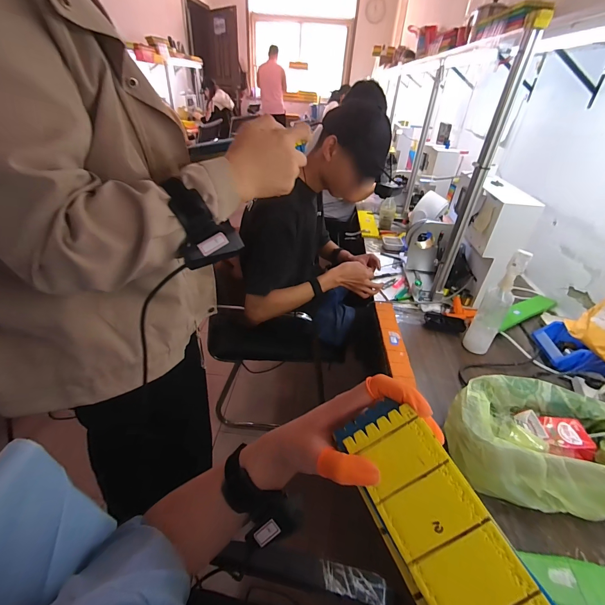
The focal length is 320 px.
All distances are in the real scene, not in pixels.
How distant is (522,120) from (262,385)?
162.6 cm

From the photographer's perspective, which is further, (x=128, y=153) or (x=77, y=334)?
(x=77, y=334)

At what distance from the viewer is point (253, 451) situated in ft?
1.105

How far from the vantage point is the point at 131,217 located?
12.93 inches

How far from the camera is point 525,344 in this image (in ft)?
2.833

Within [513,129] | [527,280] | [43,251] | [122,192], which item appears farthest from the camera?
[513,129]

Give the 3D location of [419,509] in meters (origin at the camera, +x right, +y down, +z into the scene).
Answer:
(0.087, 0.153, 0.233)

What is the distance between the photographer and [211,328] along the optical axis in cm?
108.6

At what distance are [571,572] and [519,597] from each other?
0.394 metres

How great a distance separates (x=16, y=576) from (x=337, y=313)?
93.6 centimetres

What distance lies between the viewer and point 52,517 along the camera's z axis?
32.0 centimetres

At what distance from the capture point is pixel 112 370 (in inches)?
17.06

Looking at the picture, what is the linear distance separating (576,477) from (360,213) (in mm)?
1406

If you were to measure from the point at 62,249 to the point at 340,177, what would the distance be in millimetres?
755

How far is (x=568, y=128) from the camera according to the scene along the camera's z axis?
1047 millimetres

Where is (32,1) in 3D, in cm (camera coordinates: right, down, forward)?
(-22.1, -24.6, 25.8)

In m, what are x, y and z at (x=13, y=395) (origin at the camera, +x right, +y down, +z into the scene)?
(-0.371, 0.119, 0.405)

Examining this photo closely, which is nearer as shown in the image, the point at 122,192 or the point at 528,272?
the point at 122,192

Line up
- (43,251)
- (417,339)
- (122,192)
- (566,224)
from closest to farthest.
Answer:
(43,251)
(122,192)
(417,339)
(566,224)

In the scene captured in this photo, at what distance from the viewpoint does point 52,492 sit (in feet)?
1.059

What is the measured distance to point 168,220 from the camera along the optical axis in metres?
0.343

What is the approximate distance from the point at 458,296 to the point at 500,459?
0.564 metres

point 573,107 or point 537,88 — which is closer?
point 573,107
